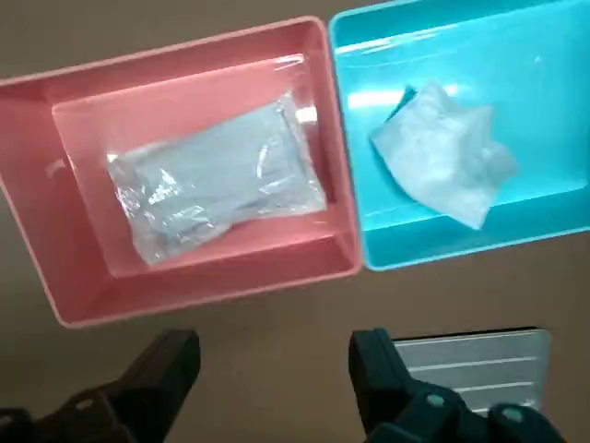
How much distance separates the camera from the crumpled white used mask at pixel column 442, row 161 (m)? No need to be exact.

0.40 m

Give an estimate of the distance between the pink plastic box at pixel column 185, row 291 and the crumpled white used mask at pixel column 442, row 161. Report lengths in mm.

320 mm

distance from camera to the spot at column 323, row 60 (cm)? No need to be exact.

32 cm

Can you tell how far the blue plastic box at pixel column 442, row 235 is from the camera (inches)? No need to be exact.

16 in

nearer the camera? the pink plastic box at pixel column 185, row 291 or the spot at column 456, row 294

the pink plastic box at pixel column 185, row 291

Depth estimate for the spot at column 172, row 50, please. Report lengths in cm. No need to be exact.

29 cm

